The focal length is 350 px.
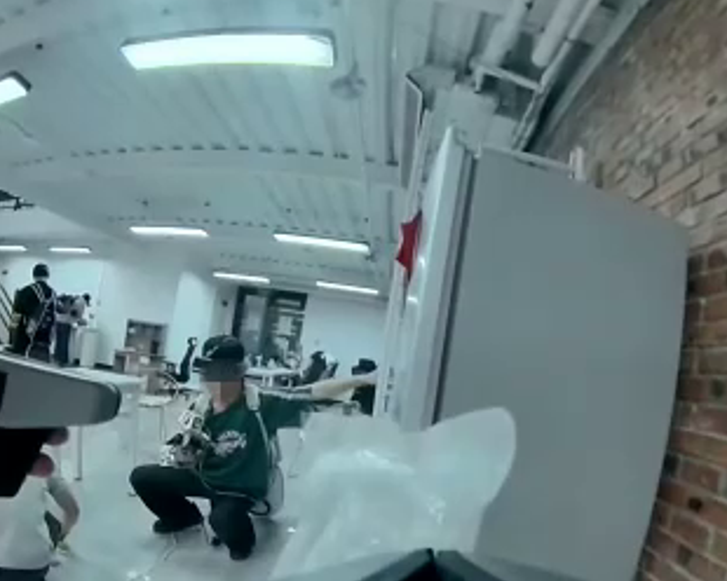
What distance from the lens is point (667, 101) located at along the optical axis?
80.1cm

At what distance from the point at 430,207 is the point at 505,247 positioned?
17.2 cm

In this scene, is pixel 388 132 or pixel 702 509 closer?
pixel 702 509

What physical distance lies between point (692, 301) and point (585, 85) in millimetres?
1346

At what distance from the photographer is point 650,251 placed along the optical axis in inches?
22.54

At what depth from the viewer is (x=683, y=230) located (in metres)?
0.584

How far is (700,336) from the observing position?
0.546 meters

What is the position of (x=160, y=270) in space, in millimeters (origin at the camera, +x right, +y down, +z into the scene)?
(-2668, -347, 4649)

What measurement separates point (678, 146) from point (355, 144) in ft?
8.761

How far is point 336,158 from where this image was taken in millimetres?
3352

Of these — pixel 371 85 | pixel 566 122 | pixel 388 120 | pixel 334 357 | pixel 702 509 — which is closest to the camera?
pixel 702 509

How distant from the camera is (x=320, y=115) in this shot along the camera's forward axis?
2815 millimetres

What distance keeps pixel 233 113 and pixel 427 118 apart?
2.247m

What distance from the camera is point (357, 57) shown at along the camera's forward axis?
2119 mm

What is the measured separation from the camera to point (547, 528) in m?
0.475

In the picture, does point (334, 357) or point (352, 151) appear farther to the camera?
point (334, 357)

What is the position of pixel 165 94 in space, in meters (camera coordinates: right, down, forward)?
(-1.585, -1.589, 2.718)

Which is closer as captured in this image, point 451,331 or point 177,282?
point 451,331

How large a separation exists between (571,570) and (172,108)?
148.26 inches

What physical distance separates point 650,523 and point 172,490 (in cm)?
202.4

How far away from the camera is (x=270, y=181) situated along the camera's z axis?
3.727 metres

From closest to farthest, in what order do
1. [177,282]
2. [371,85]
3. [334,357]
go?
1. [371,85]
2. [334,357]
3. [177,282]

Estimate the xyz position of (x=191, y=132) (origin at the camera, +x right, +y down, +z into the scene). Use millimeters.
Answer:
(-1581, -1475, 3235)
